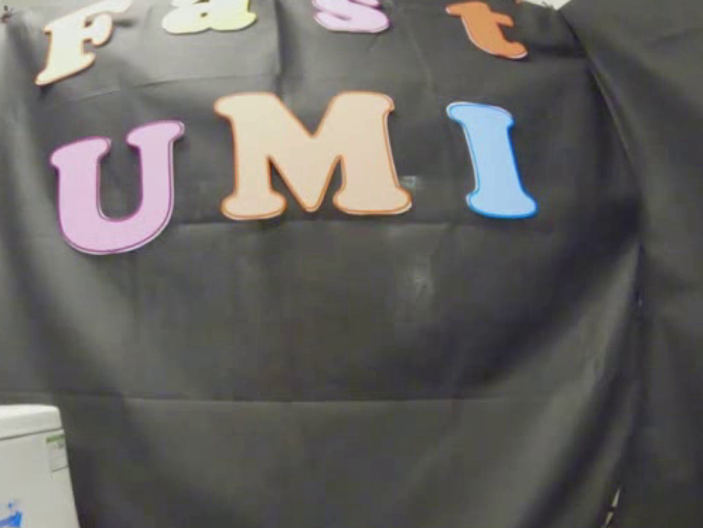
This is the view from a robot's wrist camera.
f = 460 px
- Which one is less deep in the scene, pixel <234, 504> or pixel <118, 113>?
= pixel <234, 504>
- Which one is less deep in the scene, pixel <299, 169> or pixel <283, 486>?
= pixel <283, 486>
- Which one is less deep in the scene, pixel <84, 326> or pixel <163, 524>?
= pixel <163, 524>
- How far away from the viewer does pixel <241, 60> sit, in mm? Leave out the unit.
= 937
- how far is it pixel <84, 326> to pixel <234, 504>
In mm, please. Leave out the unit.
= 499
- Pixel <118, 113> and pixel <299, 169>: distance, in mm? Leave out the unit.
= 434
